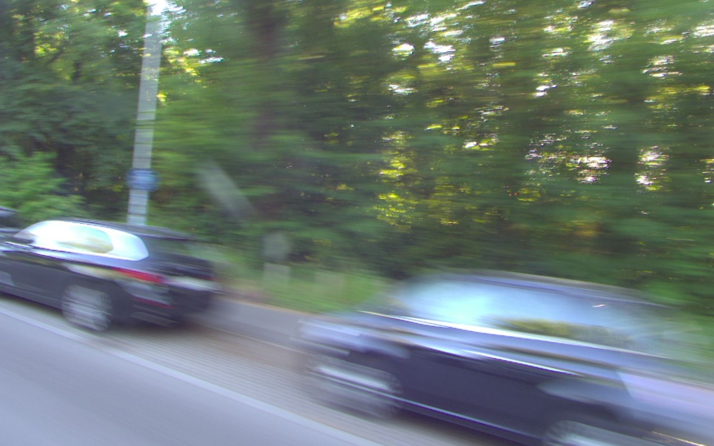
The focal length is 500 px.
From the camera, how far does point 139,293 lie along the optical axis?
20.4 feet

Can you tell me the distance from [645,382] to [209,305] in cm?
541

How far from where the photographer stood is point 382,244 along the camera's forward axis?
60.5 ft

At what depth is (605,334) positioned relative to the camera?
385cm

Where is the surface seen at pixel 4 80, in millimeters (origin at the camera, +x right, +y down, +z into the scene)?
(-14695, -5732, 20379)

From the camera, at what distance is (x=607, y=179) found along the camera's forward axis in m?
14.0

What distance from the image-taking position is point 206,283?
6.85 m

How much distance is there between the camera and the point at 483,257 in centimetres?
1787

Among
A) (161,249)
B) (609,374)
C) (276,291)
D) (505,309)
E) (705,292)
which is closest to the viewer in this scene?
(609,374)

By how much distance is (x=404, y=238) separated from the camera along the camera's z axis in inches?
781

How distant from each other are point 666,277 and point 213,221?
56.6 ft

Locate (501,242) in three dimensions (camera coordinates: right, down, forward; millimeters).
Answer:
(4730, 632, 16454)

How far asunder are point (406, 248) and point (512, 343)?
15383 millimetres

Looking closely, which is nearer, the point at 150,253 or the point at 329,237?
the point at 150,253

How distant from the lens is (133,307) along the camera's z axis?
6207 mm

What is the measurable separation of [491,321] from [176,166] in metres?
8.53

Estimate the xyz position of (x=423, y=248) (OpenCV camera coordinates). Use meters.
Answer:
(2.38, 0.89, 18.11)

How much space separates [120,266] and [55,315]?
2078 millimetres

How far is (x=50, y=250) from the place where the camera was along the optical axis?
282 inches

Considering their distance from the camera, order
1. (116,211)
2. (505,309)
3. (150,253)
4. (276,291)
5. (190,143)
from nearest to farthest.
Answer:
(505,309) < (150,253) < (276,291) < (190,143) < (116,211)

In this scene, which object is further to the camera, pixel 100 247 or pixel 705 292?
pixel 705 292

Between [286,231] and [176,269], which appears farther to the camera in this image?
[286,231]

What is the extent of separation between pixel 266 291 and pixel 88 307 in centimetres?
484
